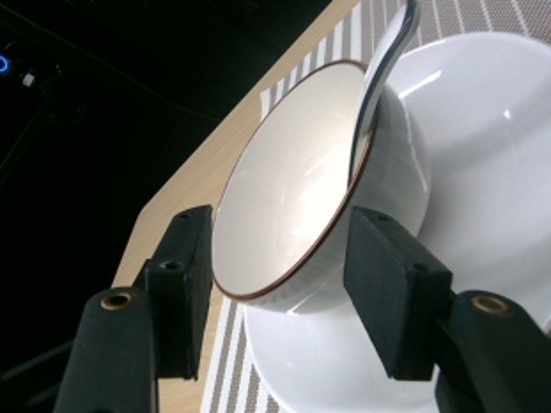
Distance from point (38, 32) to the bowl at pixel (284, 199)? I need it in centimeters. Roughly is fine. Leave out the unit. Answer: 155
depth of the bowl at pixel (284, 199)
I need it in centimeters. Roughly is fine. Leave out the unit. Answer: 22
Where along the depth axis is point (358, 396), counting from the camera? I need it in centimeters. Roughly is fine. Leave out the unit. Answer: 16
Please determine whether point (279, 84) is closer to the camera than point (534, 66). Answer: No.
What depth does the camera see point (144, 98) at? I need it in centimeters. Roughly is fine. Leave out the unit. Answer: 158
